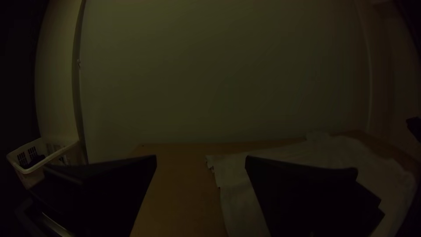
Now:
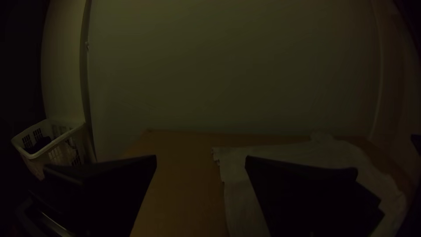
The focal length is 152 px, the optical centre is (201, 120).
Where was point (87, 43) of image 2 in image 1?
[78, 60]
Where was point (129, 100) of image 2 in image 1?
[120, 116]
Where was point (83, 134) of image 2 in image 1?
[77, 152]
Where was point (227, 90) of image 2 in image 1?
[217, 99]
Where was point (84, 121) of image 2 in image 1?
[78, 139]
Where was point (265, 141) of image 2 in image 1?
[259, 146]
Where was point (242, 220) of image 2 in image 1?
[242, 223]
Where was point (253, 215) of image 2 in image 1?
[254, 217]
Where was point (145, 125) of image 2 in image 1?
[138, 140]
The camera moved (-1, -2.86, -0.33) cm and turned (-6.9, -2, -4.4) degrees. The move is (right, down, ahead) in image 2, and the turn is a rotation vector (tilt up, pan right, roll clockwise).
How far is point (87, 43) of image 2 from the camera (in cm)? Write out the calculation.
In image 1: (78, 60)
Lens distortion: too large to triangulate
Depth by eye ≈ 53.7 cm
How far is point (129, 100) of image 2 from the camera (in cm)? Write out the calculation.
In image 1: (120, 116)
Lens distortion: too large to triangulate
Depth by eye ≈ 59.0 cm
